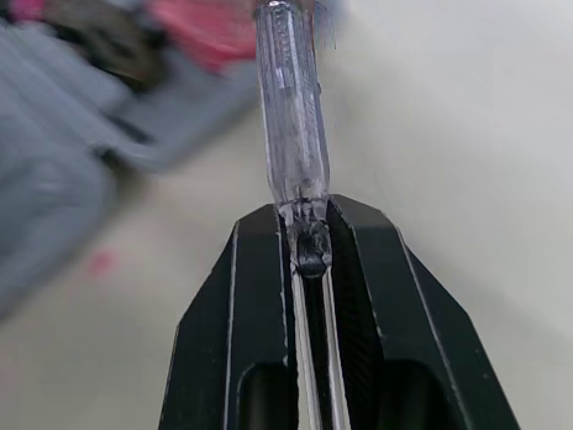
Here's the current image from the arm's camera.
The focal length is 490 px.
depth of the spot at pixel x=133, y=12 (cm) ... 18.9
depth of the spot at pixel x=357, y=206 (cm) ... 9.0
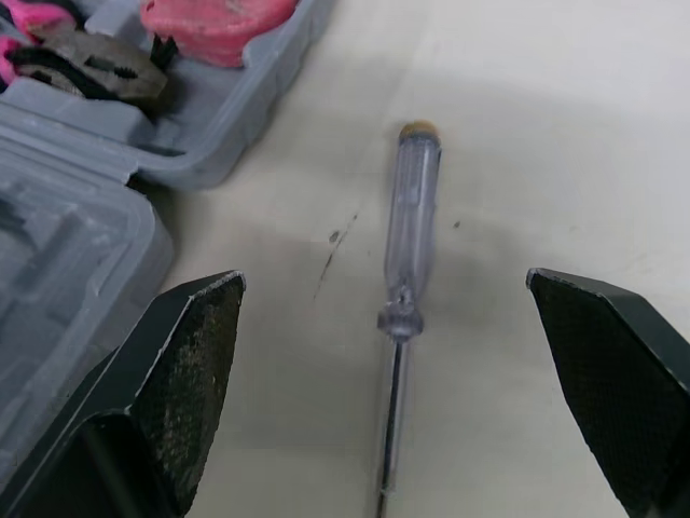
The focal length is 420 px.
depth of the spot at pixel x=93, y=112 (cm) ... 13.9
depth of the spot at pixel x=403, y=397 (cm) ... 11.5
